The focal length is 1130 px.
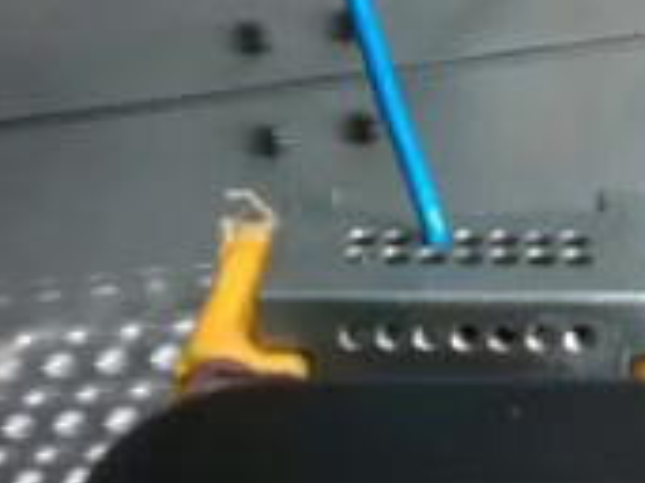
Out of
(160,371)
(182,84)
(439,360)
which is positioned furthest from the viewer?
(160,371)

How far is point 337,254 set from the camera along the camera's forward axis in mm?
121

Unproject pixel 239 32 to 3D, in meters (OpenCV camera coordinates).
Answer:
(-0.025, -0.063, 0.343)

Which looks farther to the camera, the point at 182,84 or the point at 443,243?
the point at 182,84

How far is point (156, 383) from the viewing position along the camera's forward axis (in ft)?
1.255

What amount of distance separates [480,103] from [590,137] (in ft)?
0.108

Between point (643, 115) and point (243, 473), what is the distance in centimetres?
24.6

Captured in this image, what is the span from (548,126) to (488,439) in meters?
0.242

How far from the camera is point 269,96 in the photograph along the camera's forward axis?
1.128 ft

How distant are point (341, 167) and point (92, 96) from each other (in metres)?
0.086

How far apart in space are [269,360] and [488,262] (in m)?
0.025

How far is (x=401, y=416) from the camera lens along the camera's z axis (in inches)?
3.33

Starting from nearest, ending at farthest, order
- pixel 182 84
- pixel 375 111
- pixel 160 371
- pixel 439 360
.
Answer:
pixel 439 360 → pixel 375 111 → pixel 182 84 → pixel 160 371

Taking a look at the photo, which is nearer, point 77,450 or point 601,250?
point 601,250

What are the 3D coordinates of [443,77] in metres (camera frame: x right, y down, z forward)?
(0.034, -0.047, 0.322)

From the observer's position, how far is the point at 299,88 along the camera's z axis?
0.342 metres

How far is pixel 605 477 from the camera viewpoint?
77 millimetres

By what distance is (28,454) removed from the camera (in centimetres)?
40.8

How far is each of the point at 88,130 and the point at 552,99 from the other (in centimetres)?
15.0

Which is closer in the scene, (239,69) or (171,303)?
(239,69)

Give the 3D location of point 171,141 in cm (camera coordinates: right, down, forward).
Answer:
(-4.7, -3.1, 36.0)

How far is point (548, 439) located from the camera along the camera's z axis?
8.1 cm

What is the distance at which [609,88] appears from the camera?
11.99 inches
